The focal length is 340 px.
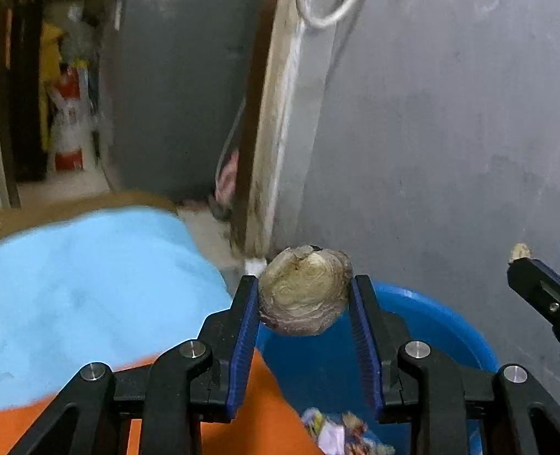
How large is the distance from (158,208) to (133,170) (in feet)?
2.971

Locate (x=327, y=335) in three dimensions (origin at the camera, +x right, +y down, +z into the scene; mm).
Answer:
(63, 146, 434)

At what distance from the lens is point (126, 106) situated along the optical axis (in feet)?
3.101

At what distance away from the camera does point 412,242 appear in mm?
697

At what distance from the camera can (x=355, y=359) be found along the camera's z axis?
0.457 metres

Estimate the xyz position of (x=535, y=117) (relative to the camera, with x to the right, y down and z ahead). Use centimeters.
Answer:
(41.7, -17.3, 41.2)

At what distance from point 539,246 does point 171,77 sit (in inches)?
42.77

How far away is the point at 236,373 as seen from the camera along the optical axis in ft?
0.246

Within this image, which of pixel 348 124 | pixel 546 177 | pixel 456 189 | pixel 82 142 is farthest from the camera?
pixel 82 142

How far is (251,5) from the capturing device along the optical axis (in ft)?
3.170

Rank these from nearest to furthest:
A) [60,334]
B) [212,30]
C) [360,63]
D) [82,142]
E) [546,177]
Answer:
1. [60,334]
2. [546,177]
3. [360,63]
4. [212,30]
5. [82,142]

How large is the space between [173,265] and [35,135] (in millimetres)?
1433

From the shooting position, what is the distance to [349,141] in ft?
2.629

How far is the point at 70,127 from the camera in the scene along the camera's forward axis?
128.1 centimetres

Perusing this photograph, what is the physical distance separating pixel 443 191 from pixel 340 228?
33.5 centimetres

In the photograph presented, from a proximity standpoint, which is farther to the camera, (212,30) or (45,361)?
(212,30)

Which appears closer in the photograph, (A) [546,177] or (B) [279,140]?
(A) [546,177]

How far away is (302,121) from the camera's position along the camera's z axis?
0.865 metres

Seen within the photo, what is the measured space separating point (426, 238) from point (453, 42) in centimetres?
40.5

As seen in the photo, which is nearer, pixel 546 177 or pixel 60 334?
pixel 60 334

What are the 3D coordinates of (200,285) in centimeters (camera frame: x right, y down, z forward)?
(-5.1, 3.8, 21.2)

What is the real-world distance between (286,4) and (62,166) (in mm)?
1260

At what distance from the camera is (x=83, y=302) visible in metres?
0.188
